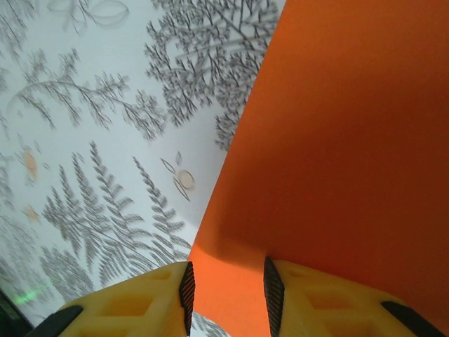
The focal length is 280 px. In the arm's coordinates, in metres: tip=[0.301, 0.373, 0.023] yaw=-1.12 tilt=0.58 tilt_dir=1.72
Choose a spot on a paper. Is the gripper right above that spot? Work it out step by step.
Paper: at (351, 140)
Where the gripper would land: (239, 262)
Gap right in the image ≈ 0.033 m
Gap up in the image ≈ 0.047 m
Image right, in the arm's axes = (cos(yaw), sin(yaw)) = (cos(-1.12), sin(-1.12)) = (0.436, -0.900)
Image up, in the arm's axes = (-sin(yaw), cos(yaw)) = (0.900, 0.436)
Move = gap right × image right + gap up × image up = 0.033 × (0.436, -0.900) + 0.047 × (0.900, 0.436) = (0.057, -0.009) m
New position = tip + move = (0.301, 0.373) + (0.057, -0.009) = (0.358, 0.364) m
Distance to move = √(0.057² + (-0.009)²) = 0.058 m
Lined up (within 0.02 m)? 0.058 ≥ 0.02, so no
